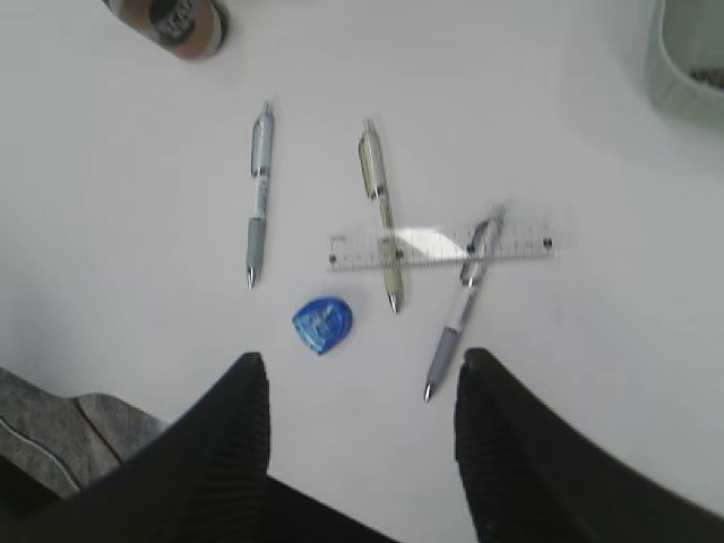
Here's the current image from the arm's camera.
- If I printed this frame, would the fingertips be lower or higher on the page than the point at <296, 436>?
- Higher
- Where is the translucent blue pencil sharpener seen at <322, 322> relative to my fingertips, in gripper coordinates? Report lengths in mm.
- 22 mm left, 142 mm down, 246 mm forward
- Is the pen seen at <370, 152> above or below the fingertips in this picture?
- Above
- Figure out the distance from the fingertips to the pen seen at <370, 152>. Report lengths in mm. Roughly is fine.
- Roughly 301 mm
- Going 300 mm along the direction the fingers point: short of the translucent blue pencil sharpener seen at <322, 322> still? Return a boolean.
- False
